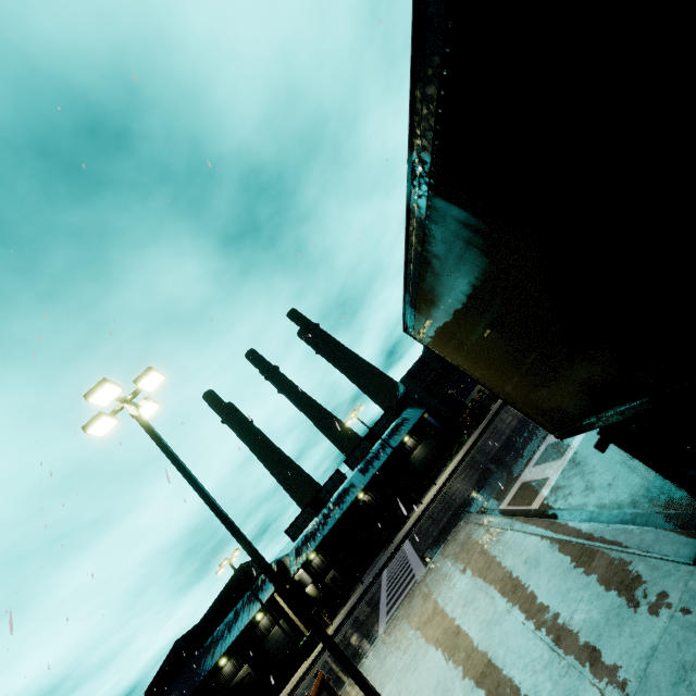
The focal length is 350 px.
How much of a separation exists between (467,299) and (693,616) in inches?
125

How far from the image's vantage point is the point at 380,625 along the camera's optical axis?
44.6 ft

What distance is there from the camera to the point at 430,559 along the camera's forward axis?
13758 mm

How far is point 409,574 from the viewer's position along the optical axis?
1539 cm

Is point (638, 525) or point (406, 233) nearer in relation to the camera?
point (406, 233)

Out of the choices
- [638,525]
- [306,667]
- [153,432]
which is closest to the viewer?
[638,525]

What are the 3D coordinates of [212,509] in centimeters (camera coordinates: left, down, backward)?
(343, 409, -880)

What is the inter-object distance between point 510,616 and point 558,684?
5.73ft

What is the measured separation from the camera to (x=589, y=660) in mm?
3215

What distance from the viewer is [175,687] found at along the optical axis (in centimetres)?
3297

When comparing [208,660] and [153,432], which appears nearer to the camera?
[153,432]

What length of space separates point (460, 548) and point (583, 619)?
22.0 feet

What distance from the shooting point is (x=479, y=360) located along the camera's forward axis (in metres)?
4.89

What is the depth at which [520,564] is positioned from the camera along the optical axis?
19.0 ft

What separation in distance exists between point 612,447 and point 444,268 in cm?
538

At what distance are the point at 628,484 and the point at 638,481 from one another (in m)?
0.22

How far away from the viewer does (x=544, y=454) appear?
9.89m

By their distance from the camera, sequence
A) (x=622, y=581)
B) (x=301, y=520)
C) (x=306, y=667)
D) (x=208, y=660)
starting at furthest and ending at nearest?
1. (x=301, y=520)
2. (x=208, y=660)
3. (x=306, y=667)
4. (x=622, y=581)

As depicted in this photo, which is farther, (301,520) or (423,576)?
(301,520)

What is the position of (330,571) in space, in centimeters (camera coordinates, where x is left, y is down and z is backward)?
(218, 2713, -4225)

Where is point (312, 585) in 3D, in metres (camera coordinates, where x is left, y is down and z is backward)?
(4.18, 28.12, -41.19)

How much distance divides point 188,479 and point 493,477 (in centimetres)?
1103

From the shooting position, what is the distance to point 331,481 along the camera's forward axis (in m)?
49.5
